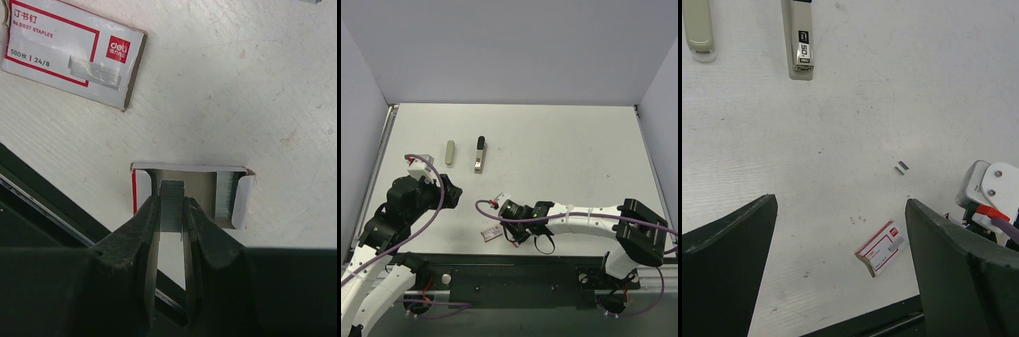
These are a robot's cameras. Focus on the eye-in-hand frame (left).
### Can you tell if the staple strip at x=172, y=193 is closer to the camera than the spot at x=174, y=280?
yes

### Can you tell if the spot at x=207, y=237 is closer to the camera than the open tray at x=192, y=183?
yes

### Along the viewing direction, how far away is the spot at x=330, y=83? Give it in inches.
approx. 6 in

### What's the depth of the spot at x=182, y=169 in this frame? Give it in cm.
approx. 16 cm

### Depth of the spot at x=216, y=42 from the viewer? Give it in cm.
approx. 14 cm

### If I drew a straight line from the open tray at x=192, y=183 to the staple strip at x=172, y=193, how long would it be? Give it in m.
approx. 0.03 m

